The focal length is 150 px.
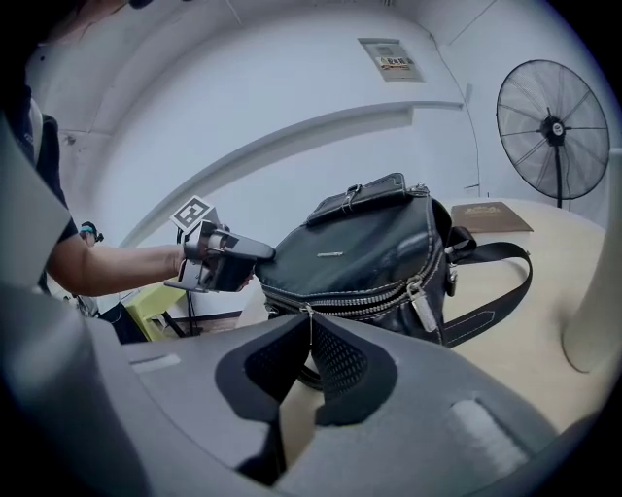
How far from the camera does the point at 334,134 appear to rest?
3.203ft

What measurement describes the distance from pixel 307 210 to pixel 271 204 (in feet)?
0.986

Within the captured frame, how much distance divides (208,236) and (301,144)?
43.32 inches

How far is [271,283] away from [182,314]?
7.750 ft

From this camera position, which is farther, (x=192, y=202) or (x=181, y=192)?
(x=181, y=192)

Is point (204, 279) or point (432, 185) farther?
point (432, 185)

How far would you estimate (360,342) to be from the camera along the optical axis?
0.207ft

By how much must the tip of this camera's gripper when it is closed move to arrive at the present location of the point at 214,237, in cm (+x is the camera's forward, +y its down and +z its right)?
(10.7, -6.0, -15.1)

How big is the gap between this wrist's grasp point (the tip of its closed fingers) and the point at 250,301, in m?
0.284

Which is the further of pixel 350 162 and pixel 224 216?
pixel 224 216

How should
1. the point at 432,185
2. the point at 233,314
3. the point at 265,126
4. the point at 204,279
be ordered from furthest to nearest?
the point at 233,314
the point at 432,185
the point at 265,126
the point at 204,279

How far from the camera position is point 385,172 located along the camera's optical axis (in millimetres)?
1034

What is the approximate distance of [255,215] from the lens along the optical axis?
1.194 m

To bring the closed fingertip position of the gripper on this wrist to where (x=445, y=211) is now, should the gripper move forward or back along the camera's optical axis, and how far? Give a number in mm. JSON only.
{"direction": "forward", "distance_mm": 49}

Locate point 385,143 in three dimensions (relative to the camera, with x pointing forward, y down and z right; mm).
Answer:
(965, -784, 590)

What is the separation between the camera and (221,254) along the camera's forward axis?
213mm

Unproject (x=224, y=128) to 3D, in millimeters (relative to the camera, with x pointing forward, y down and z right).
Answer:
(861, -871, -671)

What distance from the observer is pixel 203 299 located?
4.795ft

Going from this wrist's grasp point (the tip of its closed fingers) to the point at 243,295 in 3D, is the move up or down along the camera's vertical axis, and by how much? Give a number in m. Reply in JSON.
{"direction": "down", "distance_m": 0.506}

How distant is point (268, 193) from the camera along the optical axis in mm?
1138

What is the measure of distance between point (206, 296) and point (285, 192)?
1.484 m

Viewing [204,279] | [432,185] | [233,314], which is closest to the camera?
[204,279]

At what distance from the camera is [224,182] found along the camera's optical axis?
44.30 inches

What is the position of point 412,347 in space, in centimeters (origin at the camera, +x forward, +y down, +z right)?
(5.1, 4.9, 4.7)

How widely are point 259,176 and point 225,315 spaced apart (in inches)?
62.62

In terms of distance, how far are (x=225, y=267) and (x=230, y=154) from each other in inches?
44.08

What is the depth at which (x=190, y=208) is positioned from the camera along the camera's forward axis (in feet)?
0.695
